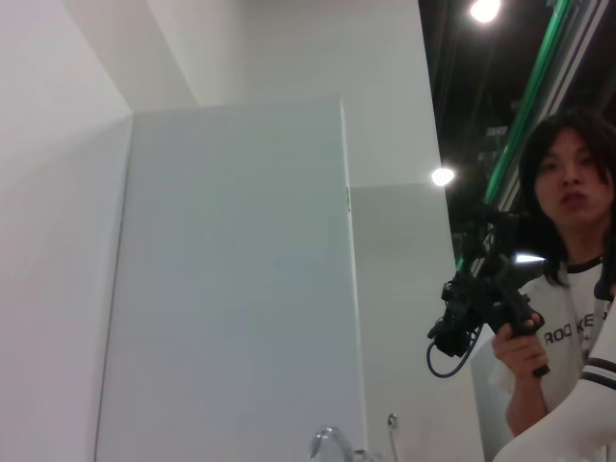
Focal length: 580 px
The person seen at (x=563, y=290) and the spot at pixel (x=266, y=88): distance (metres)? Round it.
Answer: Best guess: 1.69 metres.
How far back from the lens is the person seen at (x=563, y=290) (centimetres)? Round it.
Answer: 109 centimetres from the camera.
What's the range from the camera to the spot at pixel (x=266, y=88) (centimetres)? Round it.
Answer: 249 centimetres from the camera.
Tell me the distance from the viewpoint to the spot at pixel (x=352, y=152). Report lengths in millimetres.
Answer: Roughly 2291 millimetres from the viewpoint.
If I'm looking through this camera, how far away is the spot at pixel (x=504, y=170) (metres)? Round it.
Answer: The camera is 4.10 metres from the spot at pixel (x=504, y=170).
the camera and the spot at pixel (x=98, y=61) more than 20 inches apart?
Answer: yes
